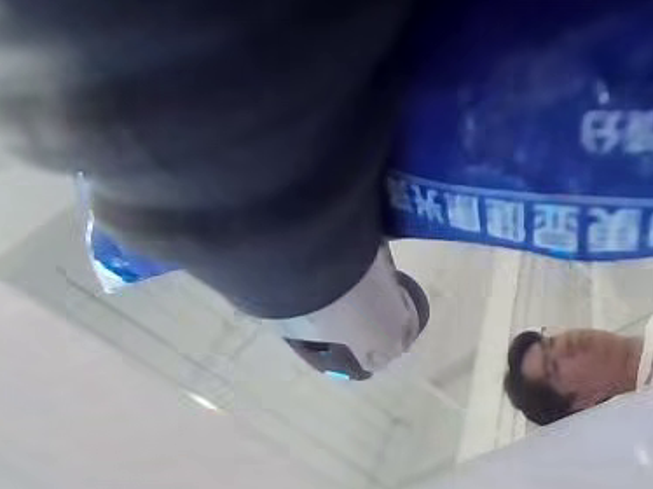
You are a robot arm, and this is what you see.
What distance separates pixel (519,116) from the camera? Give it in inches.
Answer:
About 3.9 inches from the camera.
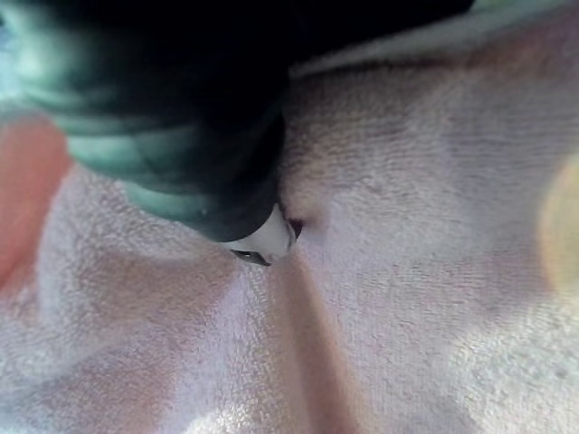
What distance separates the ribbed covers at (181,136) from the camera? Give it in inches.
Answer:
About 2.4 inches from the camera.
